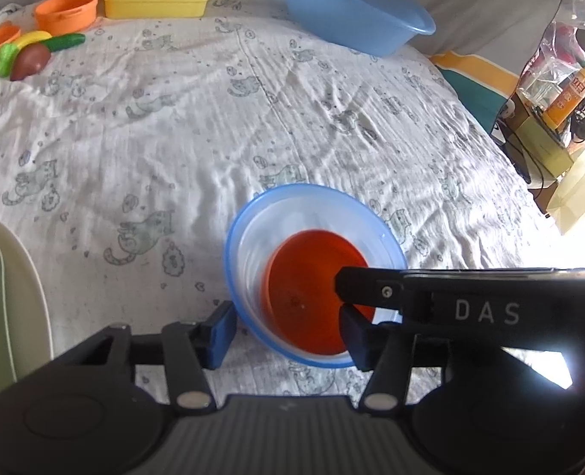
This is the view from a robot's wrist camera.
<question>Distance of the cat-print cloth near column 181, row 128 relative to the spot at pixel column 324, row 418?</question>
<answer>23.8 cm</answer>
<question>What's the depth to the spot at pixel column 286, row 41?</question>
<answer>36.8 cm</answer>
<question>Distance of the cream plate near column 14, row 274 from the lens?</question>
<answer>12.1 cm</answer>
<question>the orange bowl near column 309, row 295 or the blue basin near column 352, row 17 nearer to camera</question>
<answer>the orange bowl</answer>
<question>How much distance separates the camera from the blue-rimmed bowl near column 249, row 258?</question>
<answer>14.7 cm</answer>
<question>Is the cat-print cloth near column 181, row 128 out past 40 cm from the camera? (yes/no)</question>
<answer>no</answer>
